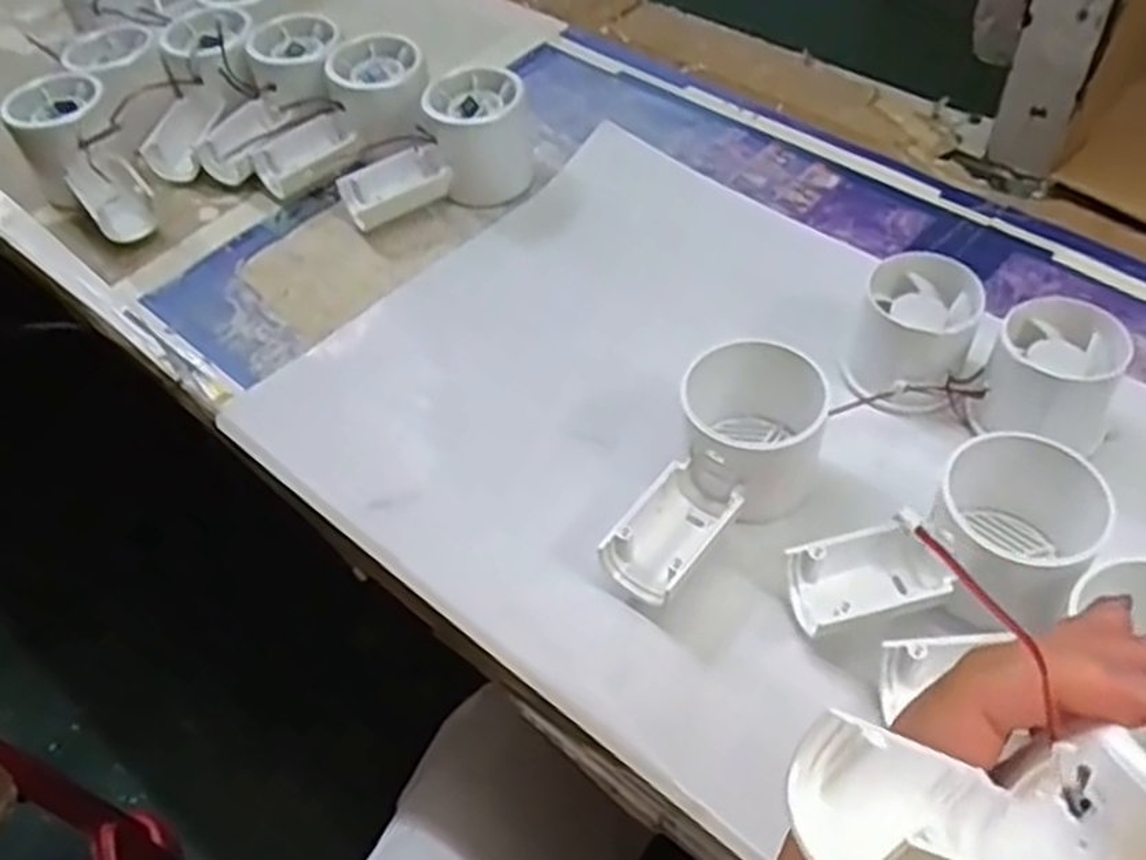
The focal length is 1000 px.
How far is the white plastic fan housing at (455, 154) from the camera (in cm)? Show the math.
Opposite edges: (337, 180), (530, 140)
Physical span: about 11.3 cm
Span in pixels = sqrt((530 - 337)^2 + (180 - 140)^2) = 197 px
Distance = focal length * physical span / span in pixels = 1000 * 11.3 / 197 = 57.4 cm
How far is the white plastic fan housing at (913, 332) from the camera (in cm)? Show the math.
Opposite edges: (939, 254), (887, 411)
Physical span: about 7.6 cm
Span in pixels = sqrt((939 - 887)^2 + (411 - 254)^2) = 165 px
Distance = focal length * physical span / span in pixels = 1000 * 7.6 / 165 = 46.1 cm
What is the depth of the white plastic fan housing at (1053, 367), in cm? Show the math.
Opposite edges: (1080, 300), (1037, 435)
Physical span: about 6.2 cm
Span in pixels = sqrt((1080 - 1037)^2 + (435 - 300)^2) = 142 px
Distance = focal length * physical span / span in pixels = 1000 * 6.2 / 142 = 43.7 cm
